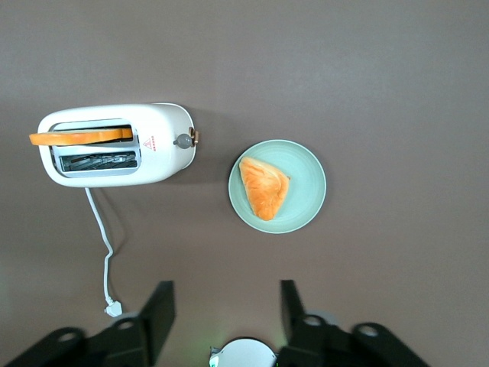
Q1. Without touching the camera, which way should the toaster be moved sideways so that it's centred horizontally in the frame? Return JSON.
A1. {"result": "right"}

Q2. Compared to the toaster, is the green plate near (293, 158) more to the left or to the right in this photo? Return JSON.
A2. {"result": "right"}

Q3. Looking at this image, is the toaster narrow enough for a gripper whose fingers open to 5cm? Return JSON.
A3. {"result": false}

Q4. Does the green plate near (293, 158) come in wider than 9cm? Return JSON.
A4. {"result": true}

